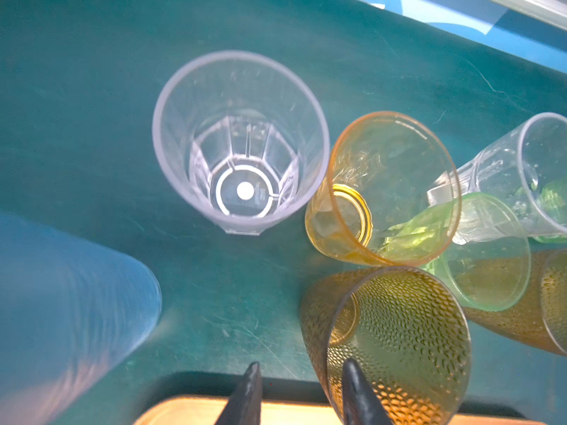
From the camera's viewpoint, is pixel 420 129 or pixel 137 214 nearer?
pixel 420 129

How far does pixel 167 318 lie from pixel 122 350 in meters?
0.06

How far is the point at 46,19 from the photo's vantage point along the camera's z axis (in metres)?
0.21

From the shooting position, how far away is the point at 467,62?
291mm

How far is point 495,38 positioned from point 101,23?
420mm

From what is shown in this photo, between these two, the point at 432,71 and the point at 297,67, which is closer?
the point at 297,67

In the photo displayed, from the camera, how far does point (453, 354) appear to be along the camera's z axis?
11.0 cm

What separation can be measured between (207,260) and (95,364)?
0.338 ft

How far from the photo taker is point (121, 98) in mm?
209

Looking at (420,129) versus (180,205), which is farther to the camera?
(180,205)

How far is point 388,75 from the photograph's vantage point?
26.4 cm

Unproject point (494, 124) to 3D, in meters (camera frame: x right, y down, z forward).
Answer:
(0.255, -0.099, 0.276)

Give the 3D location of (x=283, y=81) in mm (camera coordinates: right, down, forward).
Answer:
(1, -67, 138)

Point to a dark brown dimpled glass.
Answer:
(389, 350)

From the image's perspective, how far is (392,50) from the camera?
0.27 metres

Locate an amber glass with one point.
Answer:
(389, 184)

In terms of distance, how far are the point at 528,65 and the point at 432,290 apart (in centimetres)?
38.2

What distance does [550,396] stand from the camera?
0.688 ft

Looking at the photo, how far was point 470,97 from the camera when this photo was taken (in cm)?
27.9
